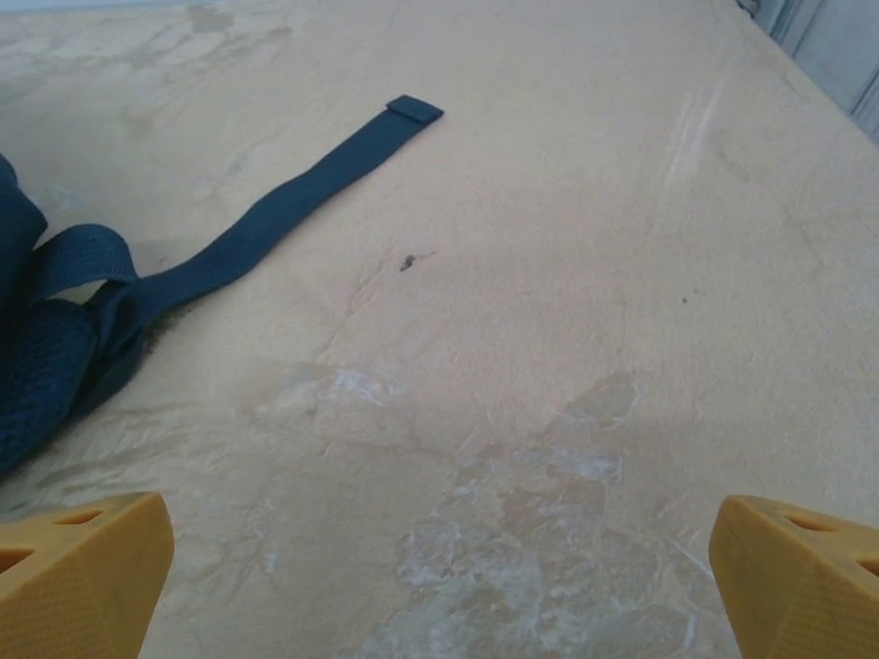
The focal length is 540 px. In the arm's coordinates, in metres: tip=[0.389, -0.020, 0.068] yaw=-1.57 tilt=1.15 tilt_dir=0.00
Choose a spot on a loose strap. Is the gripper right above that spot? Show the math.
Loose strap: at (275, 220)
Going straight down, the gripper lands at: (441, 596)
Error right in the picture ≈ -0.069 m
Error up in the picture ≈ 0.140 m
Picture right, in the arm's axes = (cos(yaw), sin(yaw)) = (cos(-1.57), sin(-1.57)) = (0.001, -1.000)
Picture up, in the arm's axes = (-sin(yaw), cos(yaw)) = (1.000, 0.001)
Move = error right × picture right + error up × picture up = -0.069 × (0.001, -1.000) + 0.140 × (1.000, 0.001) = (0.140, 0.069) m
New position = tip + move = (0.389, -0.020) + (0.140, 0.069) = (0.529, 0.049) m
Distance to move = √(0.140² + 0.069²) = 0.156 m
Lined up (within 0.02 m)? 0.156 ≥ 0.02, so no
